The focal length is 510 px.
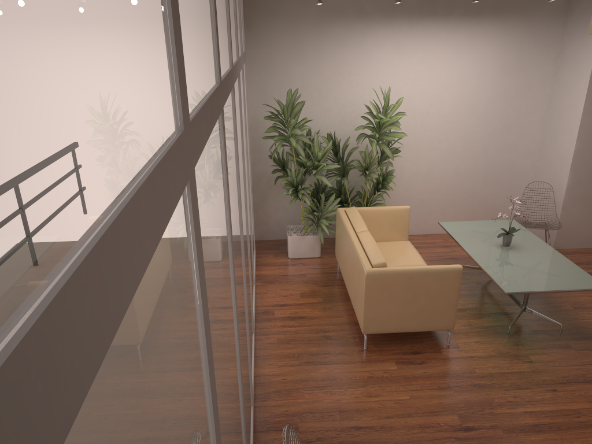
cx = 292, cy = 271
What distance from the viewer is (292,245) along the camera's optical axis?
656 cm

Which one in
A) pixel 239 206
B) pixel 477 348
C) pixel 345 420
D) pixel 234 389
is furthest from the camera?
pixel 477 348

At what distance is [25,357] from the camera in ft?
1.03

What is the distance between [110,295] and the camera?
0.49m

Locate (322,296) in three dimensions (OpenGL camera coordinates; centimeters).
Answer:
(33, -28, -567)

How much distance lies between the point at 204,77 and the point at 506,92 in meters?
6.21

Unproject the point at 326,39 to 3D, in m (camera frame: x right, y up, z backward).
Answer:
(0.42, 2.82, -6.20)

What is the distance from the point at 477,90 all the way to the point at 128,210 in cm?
690

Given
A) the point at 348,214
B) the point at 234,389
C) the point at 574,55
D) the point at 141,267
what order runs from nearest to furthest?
the point at 141,267
the point at 234,389
the point at 348,214
the point at 574,55

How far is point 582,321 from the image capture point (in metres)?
5.10

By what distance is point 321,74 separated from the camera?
637 centimetres

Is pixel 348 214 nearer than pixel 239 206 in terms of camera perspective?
No

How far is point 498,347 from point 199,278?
422cm

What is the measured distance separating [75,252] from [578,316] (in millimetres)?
5710

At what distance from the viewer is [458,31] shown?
625 centimetres

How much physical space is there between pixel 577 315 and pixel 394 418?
2618 millimetres

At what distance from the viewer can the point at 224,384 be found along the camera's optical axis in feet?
5.49

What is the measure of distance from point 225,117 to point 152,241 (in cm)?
170

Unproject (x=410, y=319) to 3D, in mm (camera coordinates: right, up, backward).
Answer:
(1069, -432, -4604)

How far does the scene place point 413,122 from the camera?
669cm

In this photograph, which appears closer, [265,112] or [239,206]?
[239,206]

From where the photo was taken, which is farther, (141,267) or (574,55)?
(574,55)

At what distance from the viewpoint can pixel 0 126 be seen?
1.02 feet
